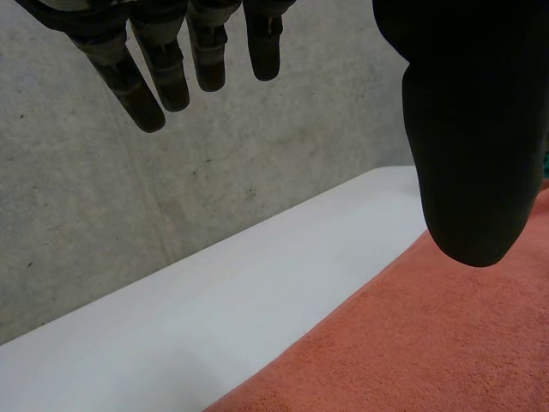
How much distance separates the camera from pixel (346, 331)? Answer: Roughly 31.4 cm.
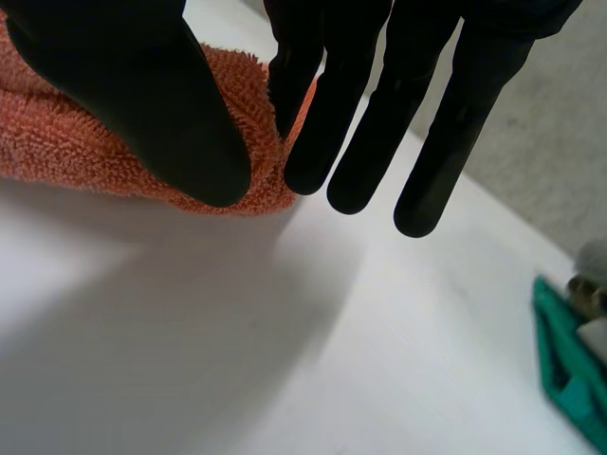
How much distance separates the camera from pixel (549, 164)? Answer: Roughly 58.1 cm.
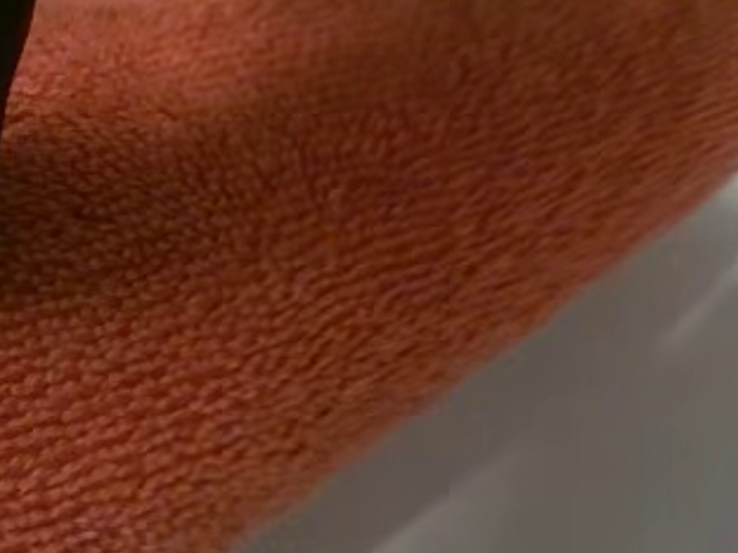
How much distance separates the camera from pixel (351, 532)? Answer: Roughly 16.0 cm.
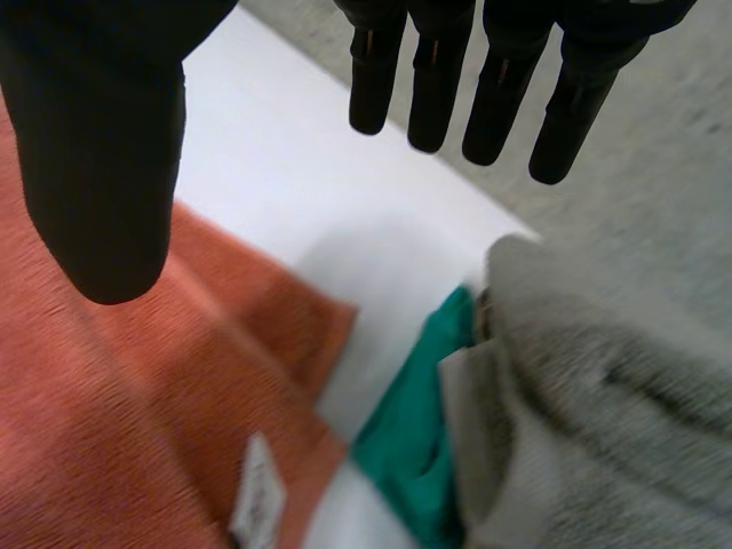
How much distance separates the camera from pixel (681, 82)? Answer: Roughly 46.4 cm.
